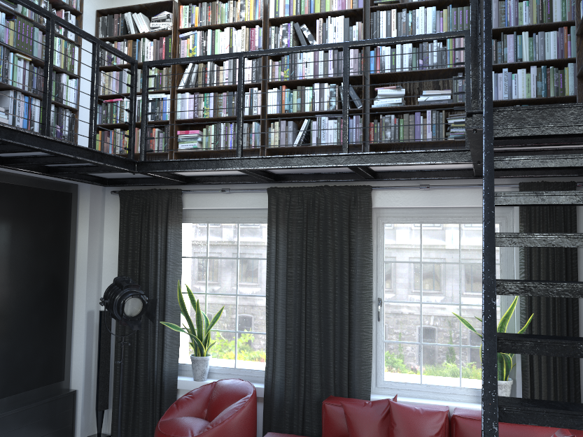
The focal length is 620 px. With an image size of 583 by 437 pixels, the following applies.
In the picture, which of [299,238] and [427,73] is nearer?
[427,73]

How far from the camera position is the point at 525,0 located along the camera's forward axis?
5.00 meters

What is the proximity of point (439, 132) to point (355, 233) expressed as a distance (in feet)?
3.55

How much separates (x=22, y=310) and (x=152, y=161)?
173 cm

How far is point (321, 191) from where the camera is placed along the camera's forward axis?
212 inches

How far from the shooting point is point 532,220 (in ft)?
15.9

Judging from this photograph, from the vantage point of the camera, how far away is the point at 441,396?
5.21m

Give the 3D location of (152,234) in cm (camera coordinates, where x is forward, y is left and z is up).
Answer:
(586, 133, -15)

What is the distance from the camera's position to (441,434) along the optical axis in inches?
181

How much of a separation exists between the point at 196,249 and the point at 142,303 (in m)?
0.97

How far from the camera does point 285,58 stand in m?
5.39

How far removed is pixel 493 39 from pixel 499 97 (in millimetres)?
464

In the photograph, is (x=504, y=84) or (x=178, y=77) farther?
(x=178, y=77)

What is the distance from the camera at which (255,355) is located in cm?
574

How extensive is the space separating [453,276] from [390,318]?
0.64 m

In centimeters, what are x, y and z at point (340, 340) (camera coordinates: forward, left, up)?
(525, -41, -102)

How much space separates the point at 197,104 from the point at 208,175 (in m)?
0.65

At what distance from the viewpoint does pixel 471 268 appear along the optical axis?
5.22 m

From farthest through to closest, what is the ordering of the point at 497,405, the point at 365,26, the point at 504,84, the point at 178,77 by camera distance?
the point at 178,77 > the point at 365,26 > the point at 504,84 > the point at 497,405

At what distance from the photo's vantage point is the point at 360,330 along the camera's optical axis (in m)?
5.20

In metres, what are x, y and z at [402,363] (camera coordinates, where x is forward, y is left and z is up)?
(5.34, -0.94, -1.24)

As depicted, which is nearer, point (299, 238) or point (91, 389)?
point (299, 238)

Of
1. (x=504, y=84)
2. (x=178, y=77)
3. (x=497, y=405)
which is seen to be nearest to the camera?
(x=497, y=405)
